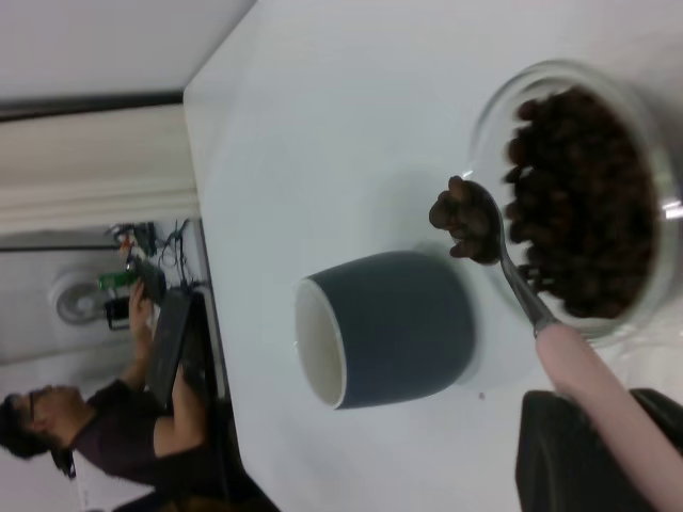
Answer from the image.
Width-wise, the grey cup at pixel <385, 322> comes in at 4 inches.
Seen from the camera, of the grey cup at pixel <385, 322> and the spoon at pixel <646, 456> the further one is the grey cup.
